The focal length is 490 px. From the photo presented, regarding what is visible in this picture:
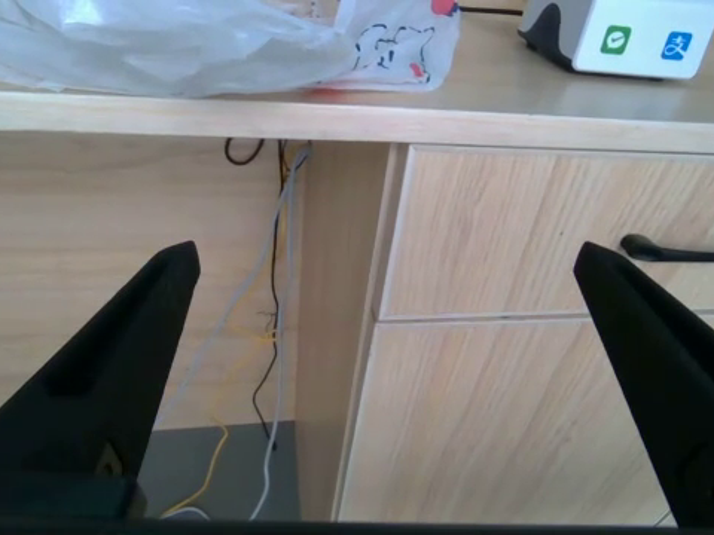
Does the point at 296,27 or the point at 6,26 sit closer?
the point at 296,27

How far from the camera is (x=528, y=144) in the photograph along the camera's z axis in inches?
10.93

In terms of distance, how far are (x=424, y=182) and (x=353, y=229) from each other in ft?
0.370

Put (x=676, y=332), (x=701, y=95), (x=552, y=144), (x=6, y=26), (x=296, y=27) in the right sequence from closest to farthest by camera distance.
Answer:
1. (x=676, y=332)
2. (x=296, y=27)
3. (x=6, y=26)
4. (x=552, y=144)
5. (x=701, y=95)

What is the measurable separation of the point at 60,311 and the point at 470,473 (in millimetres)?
754

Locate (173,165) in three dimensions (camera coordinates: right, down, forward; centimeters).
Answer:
(-28.0, -15.3, 73.1)

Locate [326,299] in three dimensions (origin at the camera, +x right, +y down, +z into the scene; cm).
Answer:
(-3.5, 3.6, 52.7)

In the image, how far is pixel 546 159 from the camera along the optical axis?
0.942 feet

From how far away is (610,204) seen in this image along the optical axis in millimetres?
316

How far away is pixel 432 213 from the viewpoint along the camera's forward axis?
0.979ft

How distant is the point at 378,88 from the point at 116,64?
130 mm

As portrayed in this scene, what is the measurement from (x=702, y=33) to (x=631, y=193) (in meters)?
0.130

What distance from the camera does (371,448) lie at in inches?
17.35

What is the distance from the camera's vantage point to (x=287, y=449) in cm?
104.9

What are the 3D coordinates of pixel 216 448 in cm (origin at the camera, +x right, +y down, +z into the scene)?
(-30.8, 39.3, 103.9)

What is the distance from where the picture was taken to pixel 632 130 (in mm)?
281

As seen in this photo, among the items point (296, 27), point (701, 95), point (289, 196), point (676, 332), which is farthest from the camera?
point (289, 196)

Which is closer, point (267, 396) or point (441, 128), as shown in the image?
point (441, 128)

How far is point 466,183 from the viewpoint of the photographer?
289mm

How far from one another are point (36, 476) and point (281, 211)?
2.363ft

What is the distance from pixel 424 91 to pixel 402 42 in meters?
0.029

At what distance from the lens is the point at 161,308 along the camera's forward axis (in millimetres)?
105

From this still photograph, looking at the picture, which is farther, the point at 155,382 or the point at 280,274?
the point at 280,274
